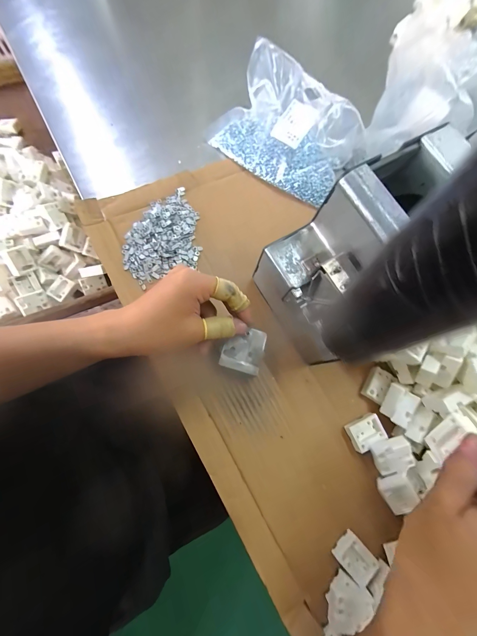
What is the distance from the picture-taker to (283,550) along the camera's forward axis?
25.7 centimetres

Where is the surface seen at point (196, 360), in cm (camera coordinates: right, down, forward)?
(-4.5, 4.5, 28.2)

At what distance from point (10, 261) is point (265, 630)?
0.634m

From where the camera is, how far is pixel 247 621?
0.387m

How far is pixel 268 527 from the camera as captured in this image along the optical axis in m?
0.262

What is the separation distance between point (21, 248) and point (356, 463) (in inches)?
20.45

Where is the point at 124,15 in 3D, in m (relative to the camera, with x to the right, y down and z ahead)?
(-0.185, -0.491, 0.425)

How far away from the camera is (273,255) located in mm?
248

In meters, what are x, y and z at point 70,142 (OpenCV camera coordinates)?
(-0.231, -0.240, 0.358)

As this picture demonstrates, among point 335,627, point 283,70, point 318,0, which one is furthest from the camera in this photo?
point 318,0

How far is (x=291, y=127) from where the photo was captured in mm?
330

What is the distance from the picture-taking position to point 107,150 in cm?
35.6

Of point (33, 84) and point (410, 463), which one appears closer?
point (410, 463)

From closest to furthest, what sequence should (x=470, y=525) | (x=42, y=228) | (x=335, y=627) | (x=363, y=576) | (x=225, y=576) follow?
(x=470, y=525) < (x=335, y=627) < (x=363, y=576) < (x=42, y=228) < (x=225, y=576)

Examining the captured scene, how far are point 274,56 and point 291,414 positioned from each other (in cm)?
45.2

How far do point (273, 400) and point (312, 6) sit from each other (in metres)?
0.933

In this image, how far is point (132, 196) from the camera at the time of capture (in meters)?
0.331

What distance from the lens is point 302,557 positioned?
0.260m

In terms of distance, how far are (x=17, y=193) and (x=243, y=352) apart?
1.360 feet

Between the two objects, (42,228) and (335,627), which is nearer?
(335,627)

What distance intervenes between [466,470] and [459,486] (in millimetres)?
11

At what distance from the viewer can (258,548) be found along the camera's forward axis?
25.5 centimetres

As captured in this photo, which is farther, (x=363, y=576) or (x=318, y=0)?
(x=318, y=0)
